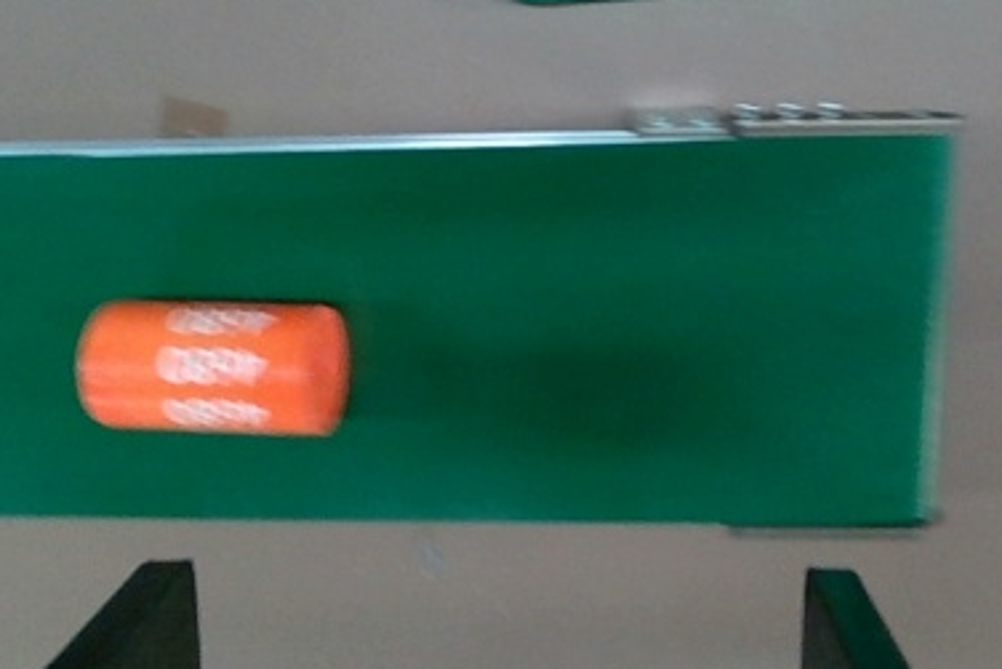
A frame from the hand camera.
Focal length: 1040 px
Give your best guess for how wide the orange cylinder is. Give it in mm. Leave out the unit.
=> 45
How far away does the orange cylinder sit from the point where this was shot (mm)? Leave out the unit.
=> 352
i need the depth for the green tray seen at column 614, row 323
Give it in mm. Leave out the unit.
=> 378
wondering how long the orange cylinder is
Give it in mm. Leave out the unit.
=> 93
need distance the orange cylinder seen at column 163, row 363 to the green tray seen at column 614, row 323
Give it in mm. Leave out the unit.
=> 158
